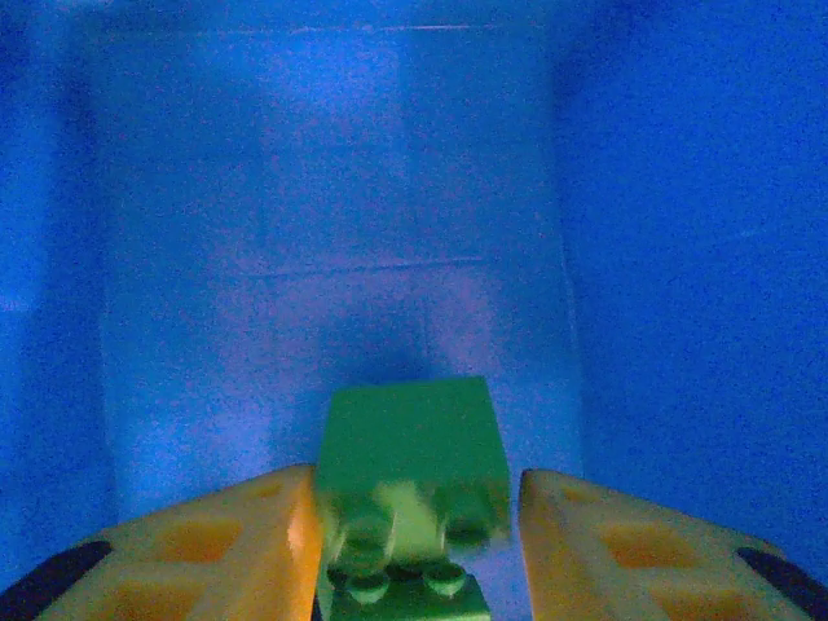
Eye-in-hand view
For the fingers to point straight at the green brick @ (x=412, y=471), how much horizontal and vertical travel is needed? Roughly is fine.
0 cm left; 1 cm up
